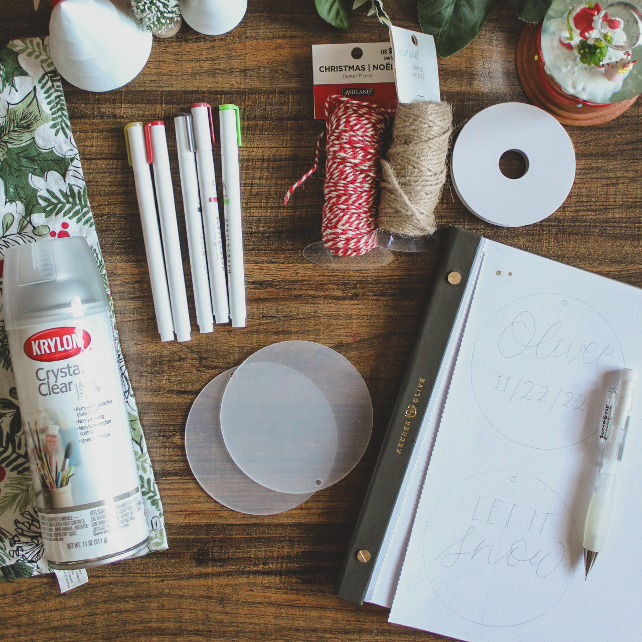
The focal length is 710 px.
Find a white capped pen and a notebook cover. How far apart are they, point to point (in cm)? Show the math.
White capped pen: pixel (231, 210), depth ≈ 45.0 cm
Notebook cover: pixel (410, 412), depth ≈ 45.3 cm
Gap in the image plane ≈ 17.2 cm
Depth gap = 45.3 - 45.0 = 0.3 cm
Straight-line distance = sqrt(gap in the image plane^2 + depth gap^2) = sqrt(17.2^2 + 0.3^2) = 17.2 cm
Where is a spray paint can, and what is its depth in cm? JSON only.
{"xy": [72, 403], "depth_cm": 41.2}
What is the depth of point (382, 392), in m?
0.466
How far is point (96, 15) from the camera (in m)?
0.414
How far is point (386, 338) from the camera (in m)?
0.466
